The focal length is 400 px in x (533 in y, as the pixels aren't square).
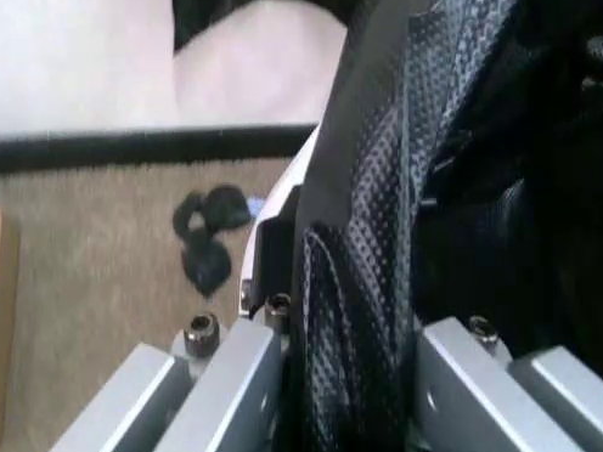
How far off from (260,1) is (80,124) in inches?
10.00

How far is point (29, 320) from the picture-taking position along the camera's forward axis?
0.444 meters

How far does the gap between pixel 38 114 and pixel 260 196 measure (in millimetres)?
305

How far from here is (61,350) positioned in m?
0.443

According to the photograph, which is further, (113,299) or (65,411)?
(113,299)

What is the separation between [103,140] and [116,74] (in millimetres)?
98

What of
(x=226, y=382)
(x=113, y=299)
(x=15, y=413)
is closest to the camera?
(x=226, y=382)

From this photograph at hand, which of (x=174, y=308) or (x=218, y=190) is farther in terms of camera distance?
(x=218, y=190)

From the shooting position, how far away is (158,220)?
54.5 centimetres

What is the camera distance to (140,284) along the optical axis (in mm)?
501

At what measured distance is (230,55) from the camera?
479mm

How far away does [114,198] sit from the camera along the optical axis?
0.536m

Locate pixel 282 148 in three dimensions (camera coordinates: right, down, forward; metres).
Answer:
(-0.031, -0.093, 0.629)

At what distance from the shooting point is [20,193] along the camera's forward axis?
49.9 cm

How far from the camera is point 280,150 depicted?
631mm

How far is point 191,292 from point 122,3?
27.4cm

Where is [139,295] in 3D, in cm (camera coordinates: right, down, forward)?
(-20.9, 6.7, 49.5)

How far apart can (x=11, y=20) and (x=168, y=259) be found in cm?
26.9

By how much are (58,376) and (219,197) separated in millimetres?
270

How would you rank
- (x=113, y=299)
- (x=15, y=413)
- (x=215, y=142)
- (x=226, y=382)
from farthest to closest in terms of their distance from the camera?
(x=215, y=142) → (x=113, y=299) → (x=15, y=413) → (x=226, y=382)

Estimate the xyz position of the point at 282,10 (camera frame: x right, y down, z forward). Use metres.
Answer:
(-0.023, -0.192, 0.458)

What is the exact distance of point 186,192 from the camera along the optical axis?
576 mm

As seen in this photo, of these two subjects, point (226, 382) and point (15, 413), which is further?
point (15, 413)
